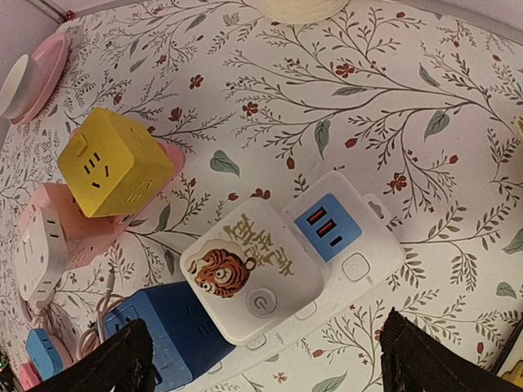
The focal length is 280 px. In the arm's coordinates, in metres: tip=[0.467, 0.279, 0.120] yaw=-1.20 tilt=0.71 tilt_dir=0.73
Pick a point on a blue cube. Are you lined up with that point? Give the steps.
Blue cube: pixel (160, 327)
Going straight down, the gripper lands at: (281, 323)
Offset right in the image: about -0.067 m
Offset up in the image: about -0.008 m
Image right, in the arm's axes = (cos(yaw), sin(yaw)) = (cos(-1.20), sin(-1.20)) = (0.362, -0.932)
Image up, in the arm's axes = (-sin(yaw), cos(yaw)) = (0.932, 0.362)
Move = offset right * image right + offset up * image up = -0.067 * (0.362, -0.932) + (-0.008) * (0.932, 0.362) = (-0.032, 0.060) m
Target = tip + move = (0.467, 0.279) + (-0.032, 0.060) = (0.435, 0.339) m
Length of the move = sqrt((-0.032)^2 + 0.060^2) = 0.068 m
Lined up (within 0.02 m)? 0.068 >= 0.02, so no
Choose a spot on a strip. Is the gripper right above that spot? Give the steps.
Strip: pixel (366, 246)
Going straight down, the gripper lands at: (281, 323)
Offset right in the image: about 0.041 m
Offset up in the image: about 0.033 m
Image right, in the arm's axes = (cos(yaw), sin(yaw)) = (cos(-1.20), sin(-1.20)) = (0.362, -0.932)
Image up, in the arm's axes = (-sin(yaw), cos(yaw)) = (0.932, 0.362)
Move = offset right * image right + offset up * image up = 0.041 * (0.362, -0.932) + 0.033 * (0.932, 0.362) = (0.046, -0.026) m
Target = tip + move = (0.467, 0.279) + (0.046, -0.026) = (0.513, 0.253) m
Length of the move = sqrt(0.046^2 + (-0.026)^2) = 0.053 m
Lined up (within 0.02 m)? 0.053 >= 0.02, so no
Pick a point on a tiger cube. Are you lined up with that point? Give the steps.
Tiger cube: pixel (245, 274)
Going straight down, the gripper lands at: (281, 323)
Offset right in the image: about -0.016 m
Offset up in the image: about 0.022 m
Image right, in the arm's axes = (cos(yaw), sin(yaw)) = (cos(-1.20), sin(-1.20)) = (0.362, -0.932)
Image up, in the arm's axes = (-sin(yaw), cos(yaw)) = (0.932, 0.362)
Move = offset right * image right + offset up * image up = -0.016 * (0.362, -0.932) + 0.022 * (0.932, 0.362) = (0.015, 0.023) m
Target = tip + move = (0.467, 0.279) + (0.015, 0.023) = (0.482, 0.302) m
Length of the move = sqrt(0.015^2 + 0.023^2) = 0.027 m
Lined up (within 0.02 m)? 0.027 >= 0.02, so no
